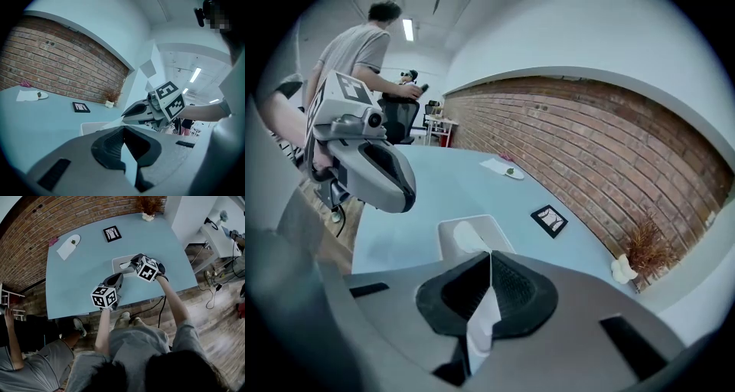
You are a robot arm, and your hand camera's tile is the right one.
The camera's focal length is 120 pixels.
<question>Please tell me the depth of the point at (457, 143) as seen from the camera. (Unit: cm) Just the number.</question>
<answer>203.9</answer>
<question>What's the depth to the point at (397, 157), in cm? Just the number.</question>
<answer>11.7</answer>
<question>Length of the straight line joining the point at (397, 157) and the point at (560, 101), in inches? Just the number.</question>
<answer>33.6</answer>
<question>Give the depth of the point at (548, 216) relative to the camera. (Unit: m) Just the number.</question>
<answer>0.427</answer>
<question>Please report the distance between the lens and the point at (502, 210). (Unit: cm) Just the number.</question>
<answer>38.5</answer>
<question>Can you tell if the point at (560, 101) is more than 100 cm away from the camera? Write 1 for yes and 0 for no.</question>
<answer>0</answer>
